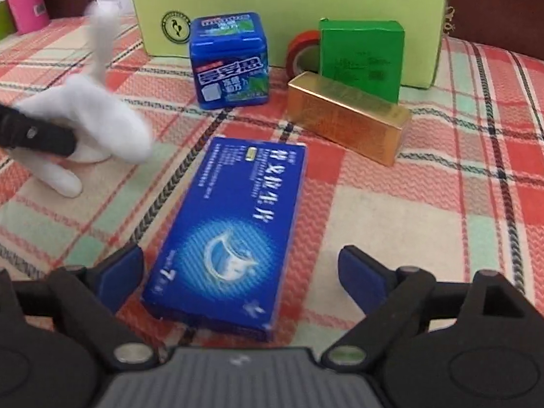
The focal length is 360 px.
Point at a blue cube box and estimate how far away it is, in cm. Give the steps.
Position in the image: (229, 62)
Edge pixels: (191, 65), (268, 57)
Size in the image = sqrt((268 - 191)^2 + (65 - 57)^2) = 77 px
Physical size: about 5.3 cm
Distance from the camera = focal length * physical size / size in the image = 360 * 5.3 / 77 = 24.8 cm
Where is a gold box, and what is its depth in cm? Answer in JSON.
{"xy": [351, 118], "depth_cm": 21.4}
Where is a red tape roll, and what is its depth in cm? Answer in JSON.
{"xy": [300, 47], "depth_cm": 25.8}
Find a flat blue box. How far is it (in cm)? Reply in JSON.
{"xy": [234, 230], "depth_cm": 16.0}
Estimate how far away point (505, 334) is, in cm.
5.1
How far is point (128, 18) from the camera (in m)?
0.469
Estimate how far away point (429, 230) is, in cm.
17.4
